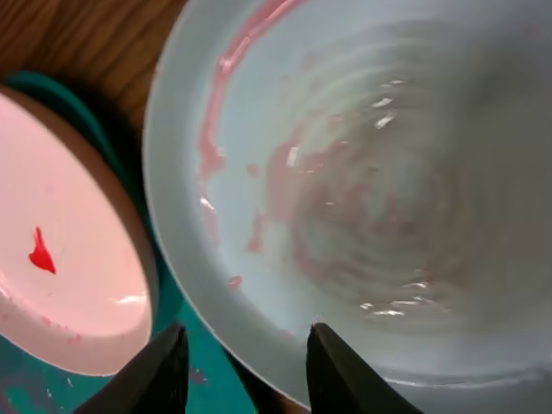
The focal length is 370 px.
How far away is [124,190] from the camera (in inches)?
6.15

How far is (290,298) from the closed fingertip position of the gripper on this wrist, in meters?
0.070

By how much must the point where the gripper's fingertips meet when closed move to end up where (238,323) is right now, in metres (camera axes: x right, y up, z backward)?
(-0.009, -0.017, -0.069)

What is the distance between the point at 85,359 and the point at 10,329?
6.2 centimetres

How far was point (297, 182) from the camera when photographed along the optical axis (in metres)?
0.145

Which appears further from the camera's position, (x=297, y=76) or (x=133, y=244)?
(x=133, y=244)

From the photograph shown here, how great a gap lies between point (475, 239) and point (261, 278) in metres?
0.083

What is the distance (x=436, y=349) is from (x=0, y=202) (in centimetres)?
23.4

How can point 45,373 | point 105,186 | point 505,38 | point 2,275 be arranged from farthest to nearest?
1. point 45,373
2. point 2,275
3. point 105,186
4. point 505,38

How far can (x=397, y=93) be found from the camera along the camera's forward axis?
127 mm

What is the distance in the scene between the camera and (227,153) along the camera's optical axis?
14.2 centimetres

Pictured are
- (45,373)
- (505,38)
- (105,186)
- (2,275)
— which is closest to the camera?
(505,38)

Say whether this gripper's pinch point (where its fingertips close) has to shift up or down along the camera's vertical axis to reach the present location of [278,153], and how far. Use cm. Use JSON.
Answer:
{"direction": "up", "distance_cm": 5.5}

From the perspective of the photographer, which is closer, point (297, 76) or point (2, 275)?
point (297, 76)

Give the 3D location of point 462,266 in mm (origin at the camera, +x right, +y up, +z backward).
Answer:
(67, -22, -141)

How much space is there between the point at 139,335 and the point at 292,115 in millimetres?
153

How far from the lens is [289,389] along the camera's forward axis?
0.520 ft

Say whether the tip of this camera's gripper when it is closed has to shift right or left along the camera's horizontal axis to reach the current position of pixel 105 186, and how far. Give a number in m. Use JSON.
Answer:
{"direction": "left", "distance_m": 0.062}

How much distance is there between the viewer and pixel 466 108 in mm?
123

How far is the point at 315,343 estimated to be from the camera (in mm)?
87

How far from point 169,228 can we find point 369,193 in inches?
3.16

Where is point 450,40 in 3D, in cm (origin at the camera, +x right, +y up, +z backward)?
(5.3, 5.1, -11.7)

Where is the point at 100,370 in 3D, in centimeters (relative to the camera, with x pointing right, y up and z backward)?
(-10.8, -10.1, -22.1)

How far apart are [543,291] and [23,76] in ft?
0.743

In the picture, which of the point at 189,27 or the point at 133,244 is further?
the point at 133,244

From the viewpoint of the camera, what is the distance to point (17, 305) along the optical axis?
0.795 feet

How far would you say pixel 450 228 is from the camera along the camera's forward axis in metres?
0.138
